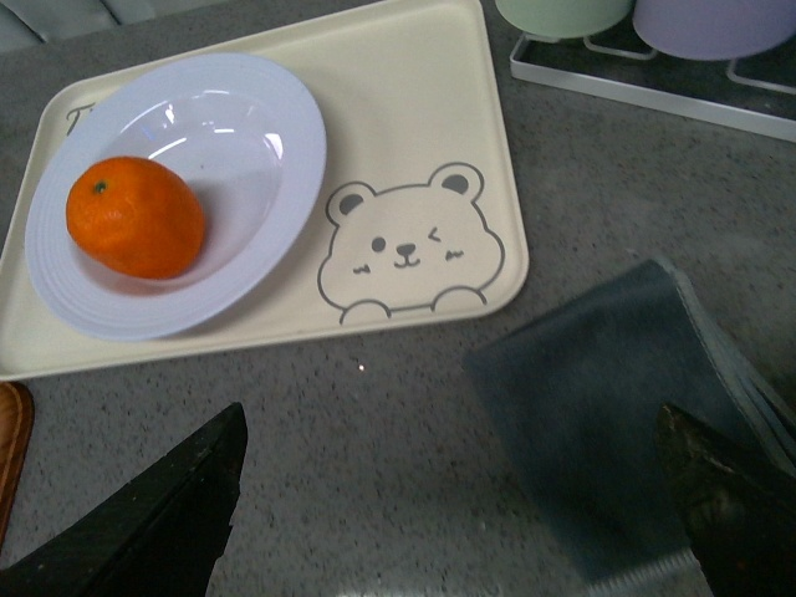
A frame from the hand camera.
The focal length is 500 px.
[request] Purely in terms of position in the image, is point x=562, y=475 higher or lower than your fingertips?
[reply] lower
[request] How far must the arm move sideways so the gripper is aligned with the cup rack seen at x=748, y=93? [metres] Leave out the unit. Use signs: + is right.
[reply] 0.193
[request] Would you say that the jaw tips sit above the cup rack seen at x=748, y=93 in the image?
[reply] no
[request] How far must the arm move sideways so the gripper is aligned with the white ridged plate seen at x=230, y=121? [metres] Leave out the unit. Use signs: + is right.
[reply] -0.134
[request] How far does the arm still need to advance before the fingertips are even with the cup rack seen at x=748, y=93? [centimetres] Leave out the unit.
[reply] 23.2
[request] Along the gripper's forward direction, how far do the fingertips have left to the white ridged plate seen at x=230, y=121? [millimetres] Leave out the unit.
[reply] 308
